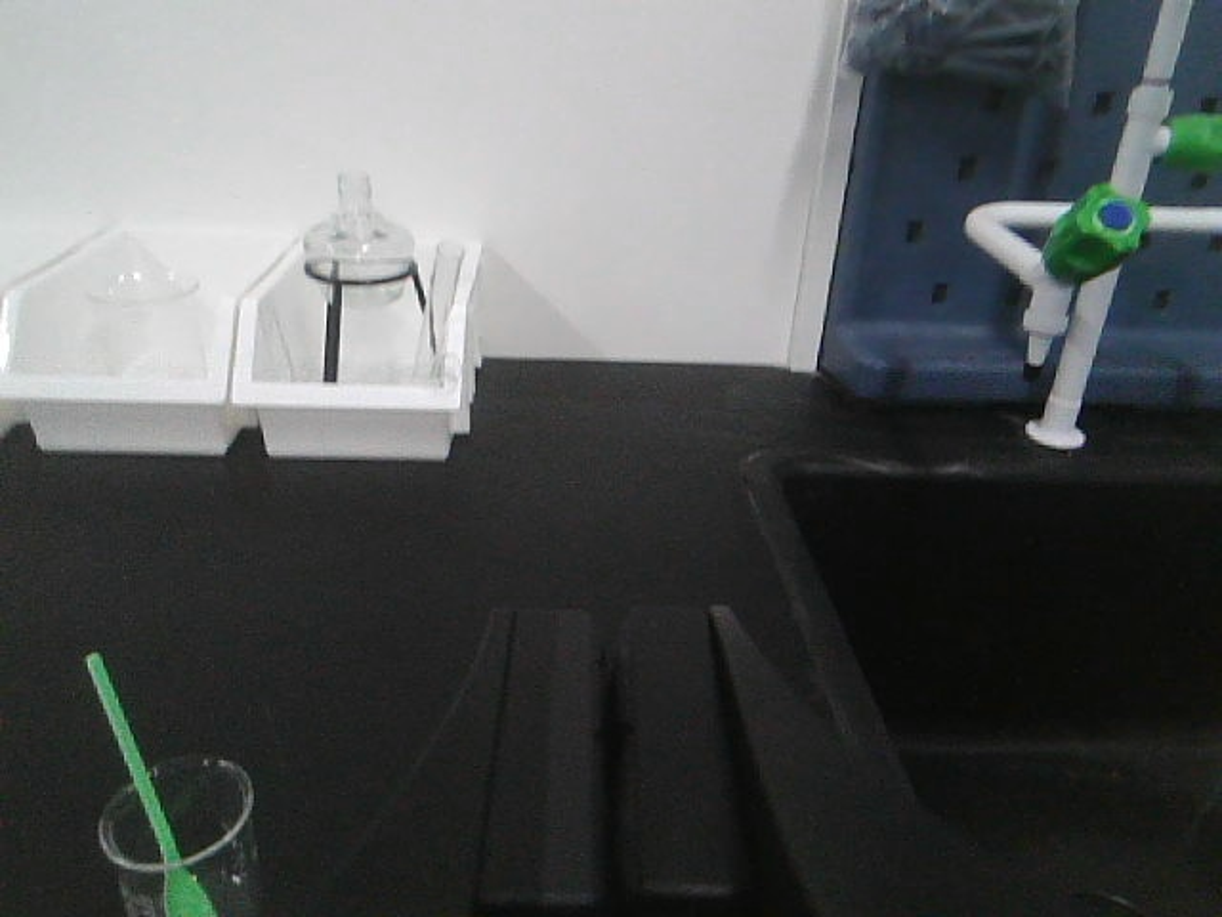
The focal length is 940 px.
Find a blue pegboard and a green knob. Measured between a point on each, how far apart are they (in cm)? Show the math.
Blue pegboard: at (923, 314), depth ≈ 85.1 cm
Green knob: at (1096, 234), depth ≈ 48.9 cm
Gap in the image plane ≈ 3.1 cm
Depth gap = 85.1 - 48.9 = 36.2 cm
Distance = sqrt(gap in the image plane^2 + depth gap^2) = sqrt(3.1^2 + 36.2^2) = 36.3 cm
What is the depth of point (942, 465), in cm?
72.2
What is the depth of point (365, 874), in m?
0.069
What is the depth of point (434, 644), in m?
0.509
